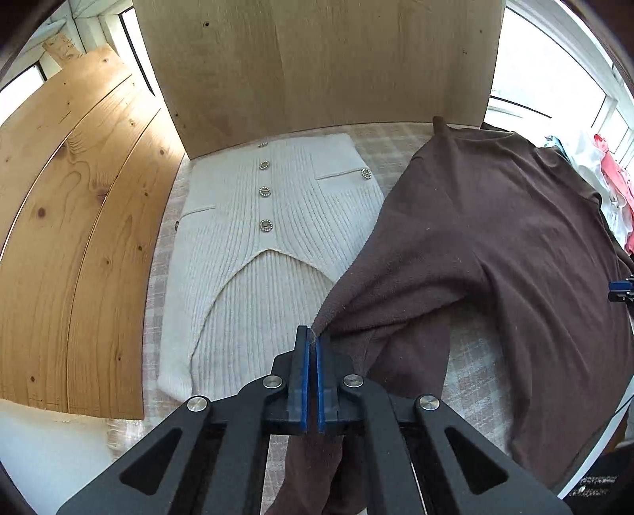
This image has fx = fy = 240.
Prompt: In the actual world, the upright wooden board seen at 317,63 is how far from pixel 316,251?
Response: Best guess: 26.9 cm.

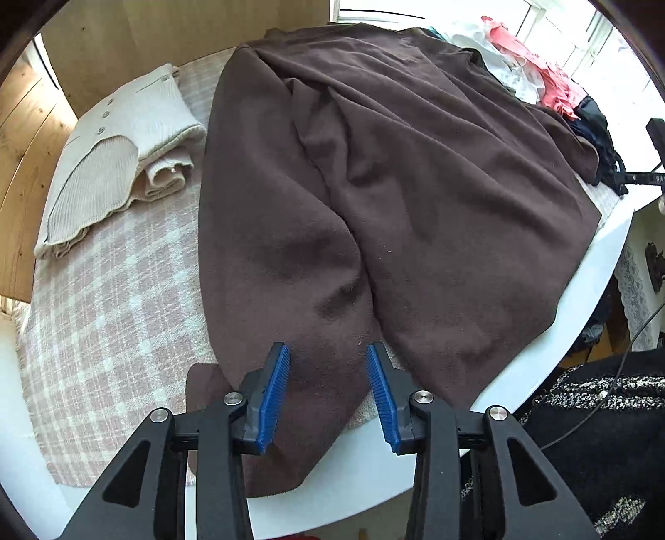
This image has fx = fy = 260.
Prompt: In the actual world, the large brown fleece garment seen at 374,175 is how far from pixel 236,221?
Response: Best guess: 10.7 cm.

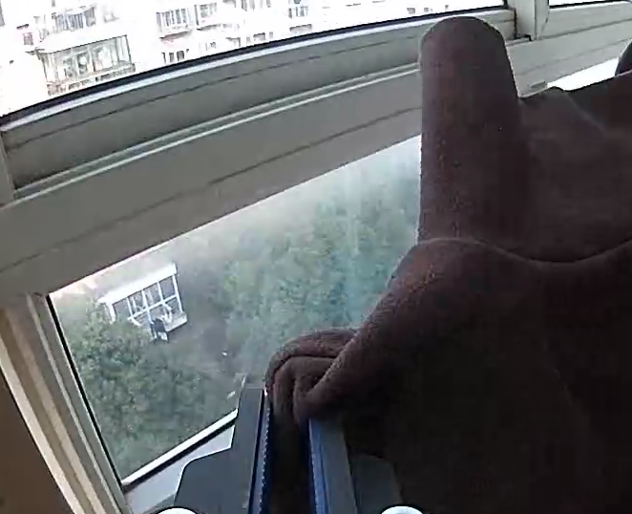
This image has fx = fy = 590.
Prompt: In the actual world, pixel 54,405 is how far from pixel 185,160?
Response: Best guess: 24.3 cm.

